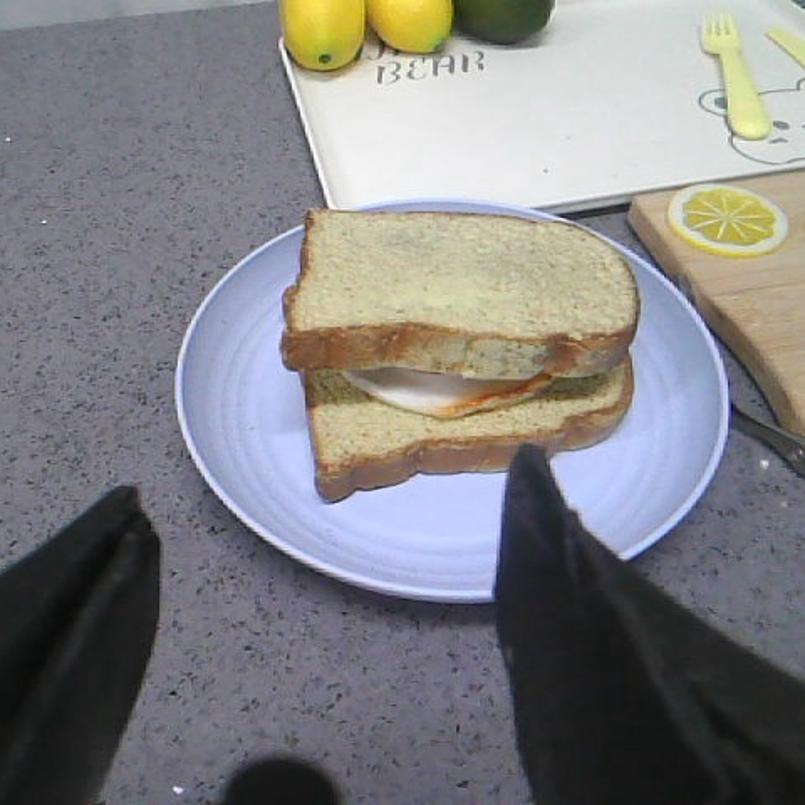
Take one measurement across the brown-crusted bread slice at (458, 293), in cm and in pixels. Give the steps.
True size ≈ 13.8 cm
Opposite edges: (291, 287), (638, 301)
Size in pixels = √((638 - 291)² + (301 - 287)²) = 347 px
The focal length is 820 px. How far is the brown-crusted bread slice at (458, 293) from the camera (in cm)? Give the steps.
Depth = focal length × true size / size in pixels = 820 × 13.8 / 347 = 32.6 cm
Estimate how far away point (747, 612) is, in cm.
29.3
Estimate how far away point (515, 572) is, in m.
0.11
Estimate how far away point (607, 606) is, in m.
0.09
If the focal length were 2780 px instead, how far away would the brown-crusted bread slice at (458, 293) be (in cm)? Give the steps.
Depth = focal length × true size / size in pixels = 2780 × 13.8 / 347 = 110.6 cm
